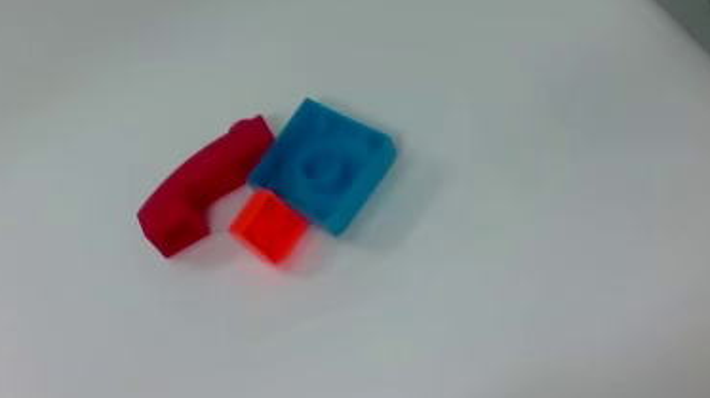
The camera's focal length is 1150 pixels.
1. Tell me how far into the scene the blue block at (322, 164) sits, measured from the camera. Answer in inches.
I'd estimate 13.2 in.
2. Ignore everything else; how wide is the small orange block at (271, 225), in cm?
It measures about 1.9 cm.
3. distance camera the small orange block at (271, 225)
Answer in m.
About 0.330 m.
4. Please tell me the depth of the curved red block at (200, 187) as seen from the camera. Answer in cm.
The curved red block at (200, 187) sits about 34.5 cm away.
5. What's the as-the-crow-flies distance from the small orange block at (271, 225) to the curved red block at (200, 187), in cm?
About 2.8 cm, straight-line.
